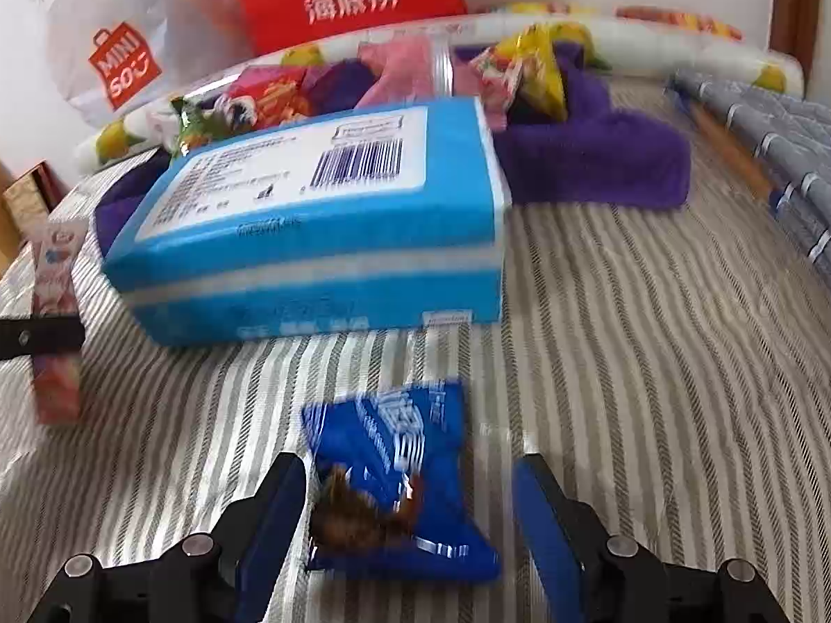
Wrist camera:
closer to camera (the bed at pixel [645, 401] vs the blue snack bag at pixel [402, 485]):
blue snack bag
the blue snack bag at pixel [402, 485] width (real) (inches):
1.6
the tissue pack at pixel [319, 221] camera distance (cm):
12.5
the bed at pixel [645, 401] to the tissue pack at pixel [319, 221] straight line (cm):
12.1
